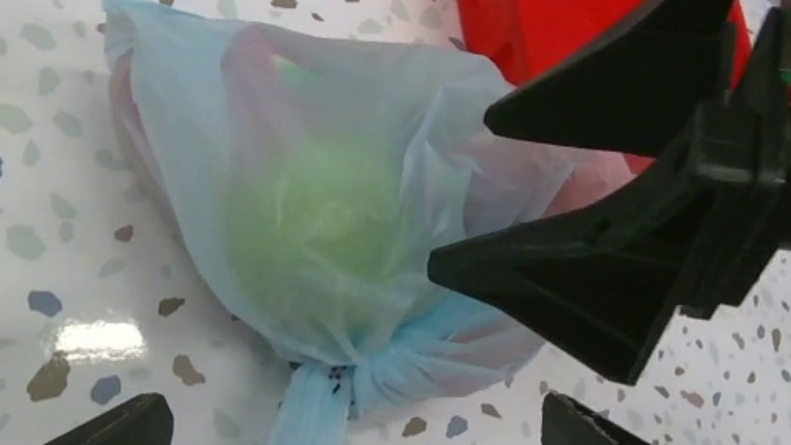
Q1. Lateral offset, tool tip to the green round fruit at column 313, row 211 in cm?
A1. 2 left

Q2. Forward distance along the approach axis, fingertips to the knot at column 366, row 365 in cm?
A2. 10

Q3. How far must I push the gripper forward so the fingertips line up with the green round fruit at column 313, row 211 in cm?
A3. 12

